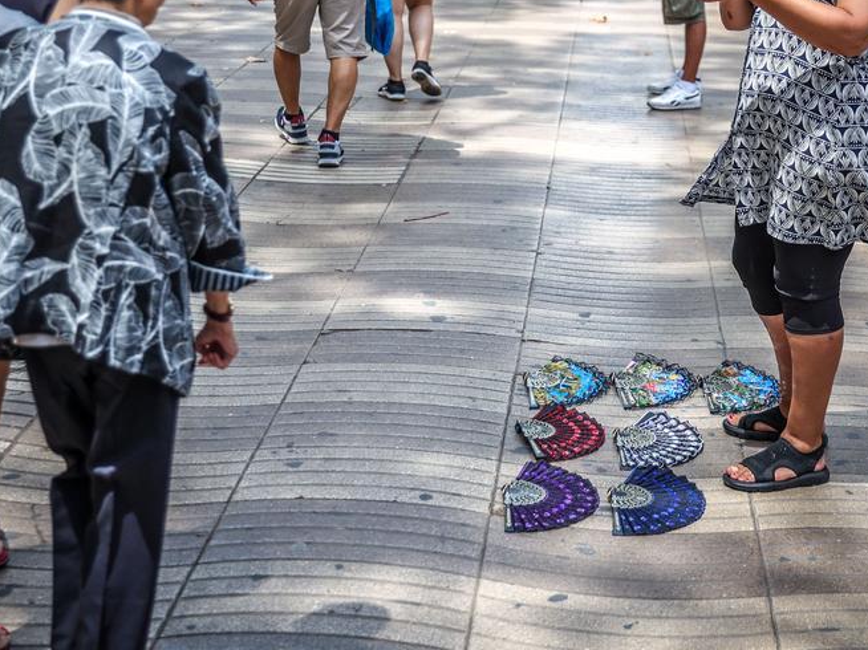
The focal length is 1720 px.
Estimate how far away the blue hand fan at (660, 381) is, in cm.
510.9
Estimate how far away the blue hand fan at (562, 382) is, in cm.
509.4
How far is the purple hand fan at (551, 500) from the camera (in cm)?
428.1
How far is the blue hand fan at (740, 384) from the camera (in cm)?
505.1
